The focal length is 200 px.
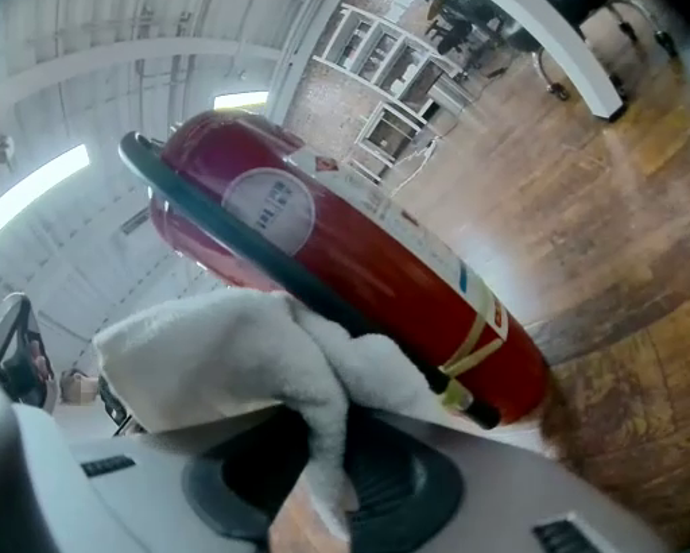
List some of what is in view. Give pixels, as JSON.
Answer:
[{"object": "cloth", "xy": [227, 354]}, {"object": "extinguisher", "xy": [369, 273]}]

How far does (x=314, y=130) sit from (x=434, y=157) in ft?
11.93

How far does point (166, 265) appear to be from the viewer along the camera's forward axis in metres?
3.50

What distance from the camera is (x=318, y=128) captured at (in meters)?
3.74

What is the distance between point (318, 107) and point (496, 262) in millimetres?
4603

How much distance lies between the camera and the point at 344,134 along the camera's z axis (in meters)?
3.72

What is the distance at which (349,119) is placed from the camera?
11.420 ft

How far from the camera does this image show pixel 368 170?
3.92 metres

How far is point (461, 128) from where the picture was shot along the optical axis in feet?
3.35

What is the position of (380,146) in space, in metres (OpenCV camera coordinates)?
(0.727, -2.567, 3.704)

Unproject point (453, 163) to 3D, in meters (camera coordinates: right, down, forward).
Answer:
(0.505, -0.526, 0.844)

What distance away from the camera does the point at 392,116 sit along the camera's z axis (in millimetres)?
3223

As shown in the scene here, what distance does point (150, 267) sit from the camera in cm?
313.6
